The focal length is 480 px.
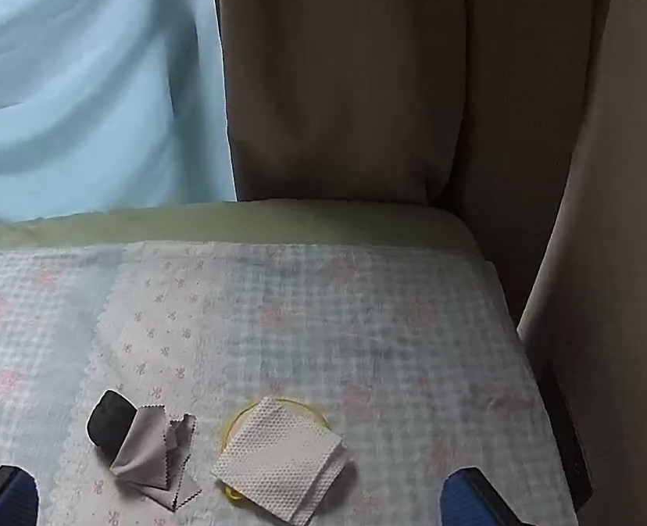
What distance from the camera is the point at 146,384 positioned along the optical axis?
0.51m

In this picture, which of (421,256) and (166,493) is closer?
(166,493)

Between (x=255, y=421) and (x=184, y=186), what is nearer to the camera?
(x=255, y=421)

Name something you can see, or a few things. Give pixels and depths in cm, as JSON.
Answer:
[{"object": "light blue sheet", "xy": [1, 76], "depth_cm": 81.2}]

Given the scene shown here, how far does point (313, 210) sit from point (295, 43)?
0.28 metres

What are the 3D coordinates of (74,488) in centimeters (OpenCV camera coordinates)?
(-25.2, 22.9, 40.6)

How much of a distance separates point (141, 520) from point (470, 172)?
0.70 meters

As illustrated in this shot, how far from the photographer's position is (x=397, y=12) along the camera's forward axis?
1.975 ft

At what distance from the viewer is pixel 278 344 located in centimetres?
56.7

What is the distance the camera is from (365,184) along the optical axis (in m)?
0.81

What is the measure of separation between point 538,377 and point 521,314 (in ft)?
0.44

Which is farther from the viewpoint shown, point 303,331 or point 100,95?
point 100,95

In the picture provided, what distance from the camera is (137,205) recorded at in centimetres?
106.4

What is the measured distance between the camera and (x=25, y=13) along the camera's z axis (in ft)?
2.44

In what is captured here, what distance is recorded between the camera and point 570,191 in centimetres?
72.1

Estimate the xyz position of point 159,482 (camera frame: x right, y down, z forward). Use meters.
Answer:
(-0.157, 0.213, 0.413)

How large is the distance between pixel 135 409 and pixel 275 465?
16.3 cm

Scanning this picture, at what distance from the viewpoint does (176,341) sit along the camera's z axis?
56.4 centimetres
